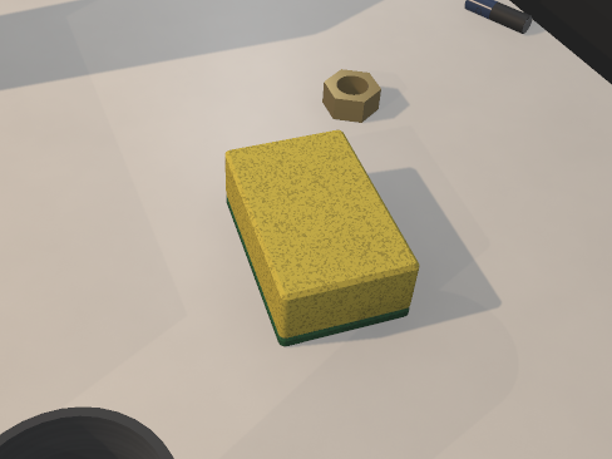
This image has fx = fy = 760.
The camera sees the nut seen at (351, 104) at a depth of 0.476 metres.
Measured from the camera, the sponge seen at (317, 237) is 0.364 metres away.
From the look of it, the battery seen at (498, 13) is 0.564 metres from the camera.
Between the surface at (126, 28) and the surface at (247, 429), the one that comes first in depth is the surface at (247, 429).
Along the camera's viewing axis, the surface at (43, 396) is 0.343 metres out.
In the real scene, the surface at (126, 28) and the battery seen at (498, 13) are separated by 0.277 metres, point to point.
The distance from the camera to the surface at (450, 167) is 0.461 metres.
In this photo, of the surface at (346, 205) and the surface at (24, 427), the one closer to the camera is the surface at (24, 427).
